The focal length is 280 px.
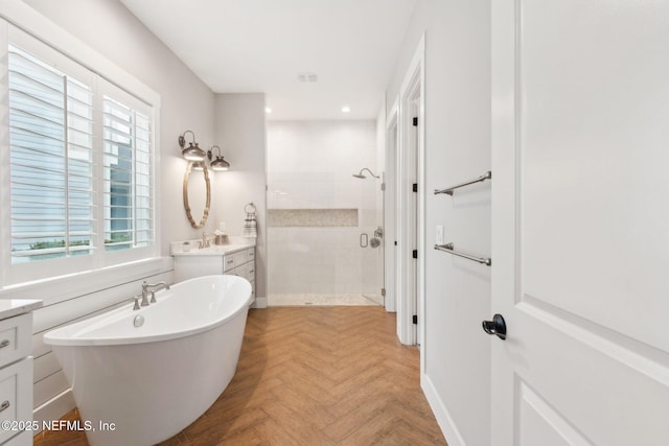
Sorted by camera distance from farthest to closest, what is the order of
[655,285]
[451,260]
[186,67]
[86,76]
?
[186,67] > [86,76] > [451,260] > [655,285]

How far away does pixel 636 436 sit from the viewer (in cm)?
42

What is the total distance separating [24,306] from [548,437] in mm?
1739

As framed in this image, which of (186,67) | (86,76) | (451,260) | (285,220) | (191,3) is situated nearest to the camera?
(451,260)

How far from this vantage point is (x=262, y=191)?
12.9ft

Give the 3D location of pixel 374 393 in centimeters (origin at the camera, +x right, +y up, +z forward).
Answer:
(29, -122, 201)

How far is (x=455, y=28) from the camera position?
144cm

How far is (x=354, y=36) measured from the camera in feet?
8.81

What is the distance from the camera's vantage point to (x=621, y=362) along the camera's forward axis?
0.44 m

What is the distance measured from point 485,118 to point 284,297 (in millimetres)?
3965

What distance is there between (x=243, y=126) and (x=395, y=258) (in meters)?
2.73

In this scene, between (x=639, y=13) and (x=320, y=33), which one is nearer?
(x=639, y=13)

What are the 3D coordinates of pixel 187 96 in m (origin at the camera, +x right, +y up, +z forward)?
(-1.70, 1.46, 3.26)

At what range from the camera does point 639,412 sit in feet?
1.35

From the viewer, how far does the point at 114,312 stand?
1.95 metres

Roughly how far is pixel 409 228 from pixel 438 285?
1080 millimetres

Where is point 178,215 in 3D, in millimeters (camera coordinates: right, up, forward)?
(-1710, 80, 3076)

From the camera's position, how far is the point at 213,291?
270 centimetres

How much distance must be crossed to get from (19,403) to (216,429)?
3.06ft

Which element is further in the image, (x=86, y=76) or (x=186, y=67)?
(x=186, y=67)

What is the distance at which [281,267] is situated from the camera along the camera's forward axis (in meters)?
4.58

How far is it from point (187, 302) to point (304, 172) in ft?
9.32

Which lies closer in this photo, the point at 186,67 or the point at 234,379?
the point at 234,379
